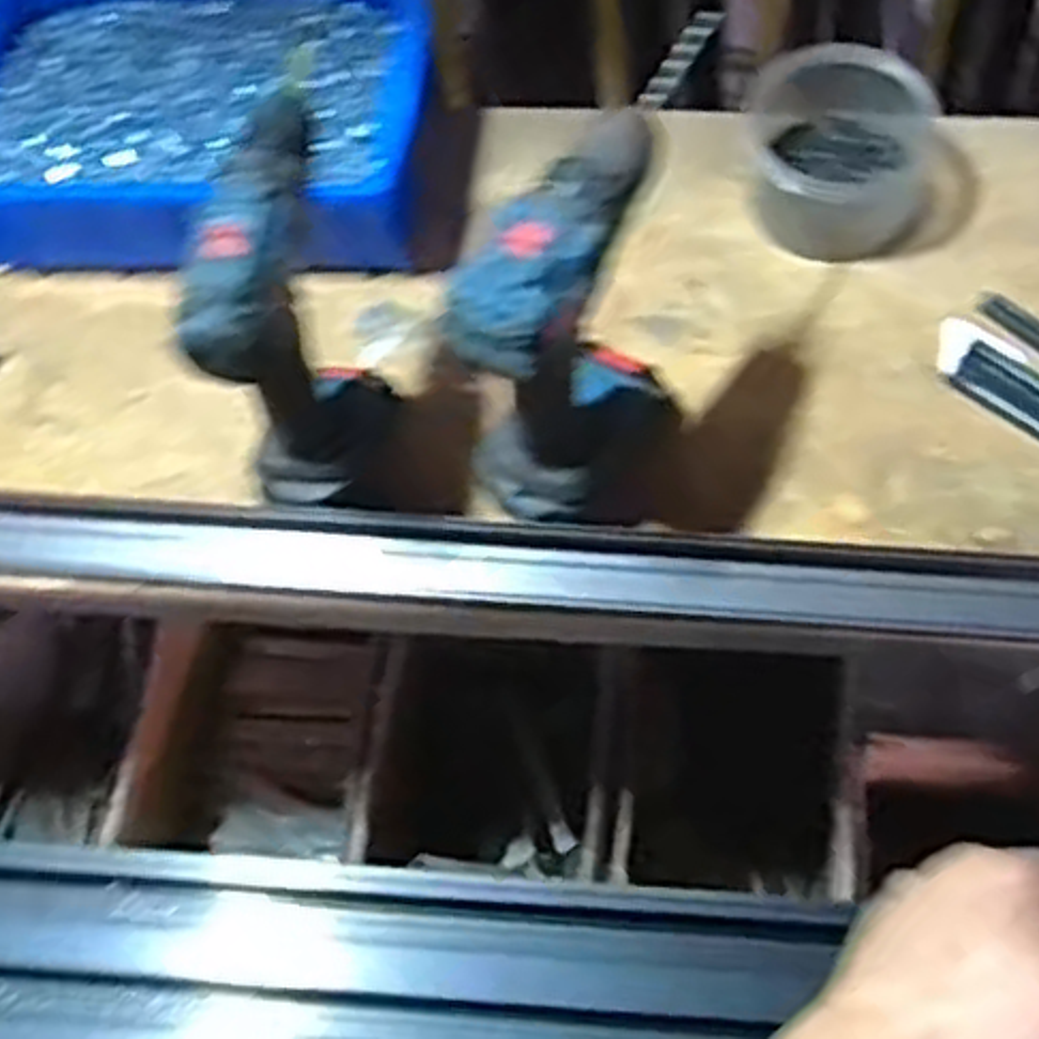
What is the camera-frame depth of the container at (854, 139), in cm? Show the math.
Edge pixels: (842, 42), (842, 261)
Physical size across the view: about 14.0 cm
Size in the image = 261 - 42 = 219 px
Focal length: about 1320 px
Depth = focal length * physical size / size in the image = 1320 * 14.0 / 219 = 84.4 cm
